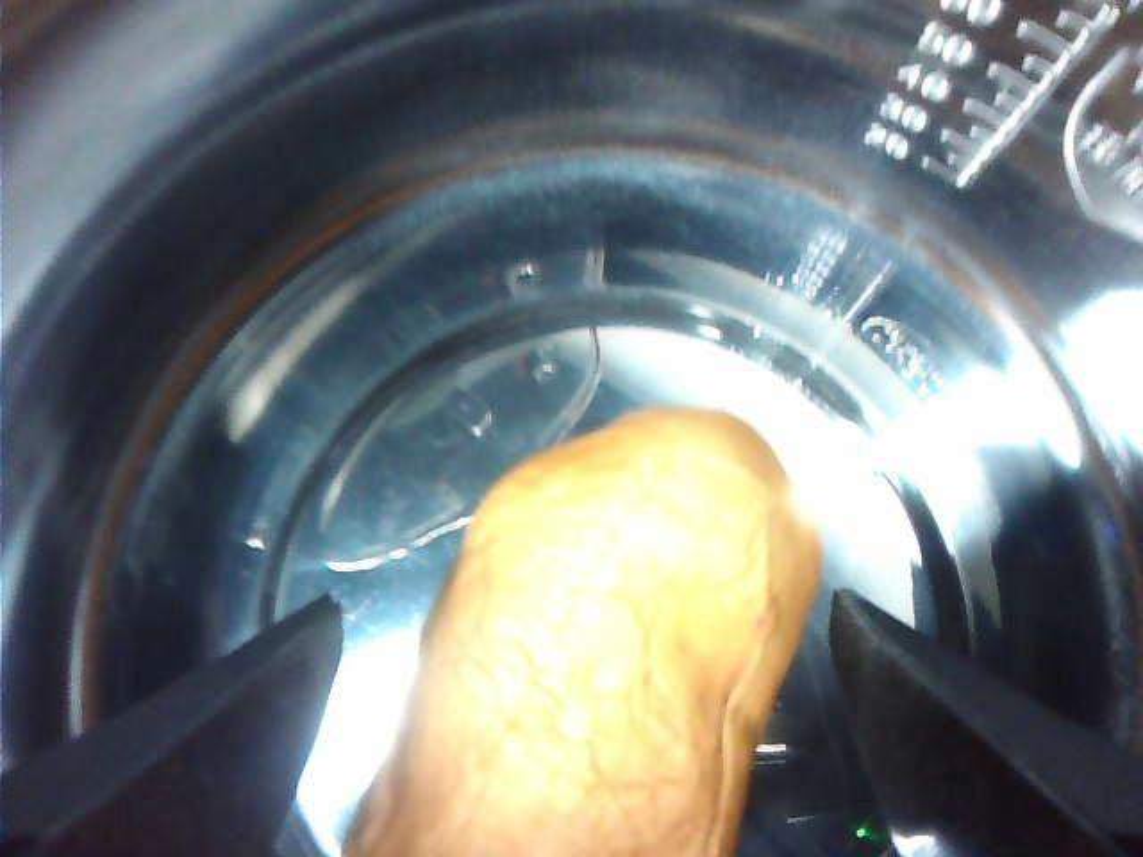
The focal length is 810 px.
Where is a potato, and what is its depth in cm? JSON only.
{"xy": [613, 632], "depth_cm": 9.4}
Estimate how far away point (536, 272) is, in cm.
16.5
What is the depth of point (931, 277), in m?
0.14
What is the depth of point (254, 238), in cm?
14.4
